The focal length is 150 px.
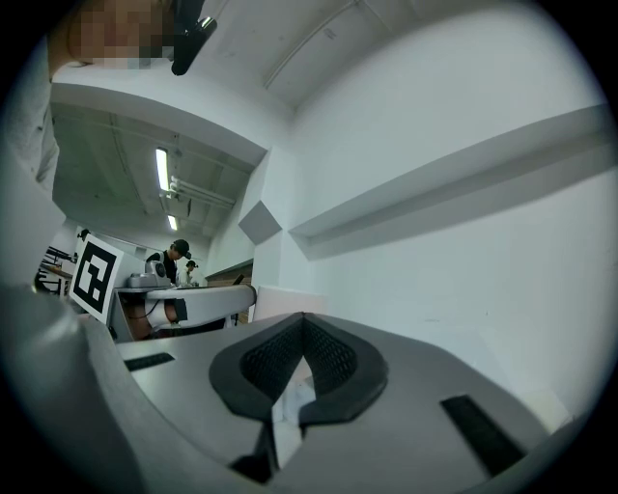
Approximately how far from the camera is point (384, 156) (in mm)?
434

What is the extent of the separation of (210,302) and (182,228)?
20.464 feet

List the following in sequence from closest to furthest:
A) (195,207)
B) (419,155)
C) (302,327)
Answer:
(302,327), (419,155), (195,207)

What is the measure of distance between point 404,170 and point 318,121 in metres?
0.88

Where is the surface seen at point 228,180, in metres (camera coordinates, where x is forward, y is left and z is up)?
(2.622, 1.605, 1.268)

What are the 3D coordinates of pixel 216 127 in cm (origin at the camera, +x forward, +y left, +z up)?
(79.7, 66.3, 84.6)

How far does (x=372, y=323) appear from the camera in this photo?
1.615 feet

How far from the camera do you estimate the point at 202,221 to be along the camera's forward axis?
13.623 feet

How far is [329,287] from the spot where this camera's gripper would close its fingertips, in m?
0.62

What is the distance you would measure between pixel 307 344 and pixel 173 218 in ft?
18.57

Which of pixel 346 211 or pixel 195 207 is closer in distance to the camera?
pixel 346 211

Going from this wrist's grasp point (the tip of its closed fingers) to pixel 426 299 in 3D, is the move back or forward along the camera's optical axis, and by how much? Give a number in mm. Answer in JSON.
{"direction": "forward", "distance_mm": 271}

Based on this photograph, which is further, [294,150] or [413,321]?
[294,150]

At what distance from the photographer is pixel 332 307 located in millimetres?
652

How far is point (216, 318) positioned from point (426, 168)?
1.879ft

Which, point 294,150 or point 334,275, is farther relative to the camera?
point 294,150

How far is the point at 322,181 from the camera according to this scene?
0.67 meters

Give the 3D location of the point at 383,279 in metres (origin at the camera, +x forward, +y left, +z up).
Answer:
(0.507, -0.289, -0.137)

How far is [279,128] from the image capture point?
116.5 centimetres

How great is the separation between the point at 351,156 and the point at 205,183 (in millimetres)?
3490

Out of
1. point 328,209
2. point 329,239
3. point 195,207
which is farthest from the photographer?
point 195,207

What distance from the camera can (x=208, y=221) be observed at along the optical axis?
13.656 ft

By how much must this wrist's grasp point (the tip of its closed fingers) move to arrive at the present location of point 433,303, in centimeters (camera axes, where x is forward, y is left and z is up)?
(25.2, -40.5, -13.8)

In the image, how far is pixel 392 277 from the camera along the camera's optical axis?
19.06 inches

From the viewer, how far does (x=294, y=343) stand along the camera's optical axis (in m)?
0.09

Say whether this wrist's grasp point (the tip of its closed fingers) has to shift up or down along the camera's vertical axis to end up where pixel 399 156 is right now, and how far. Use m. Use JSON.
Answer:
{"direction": "up", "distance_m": 0.337}

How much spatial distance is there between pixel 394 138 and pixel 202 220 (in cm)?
524.1
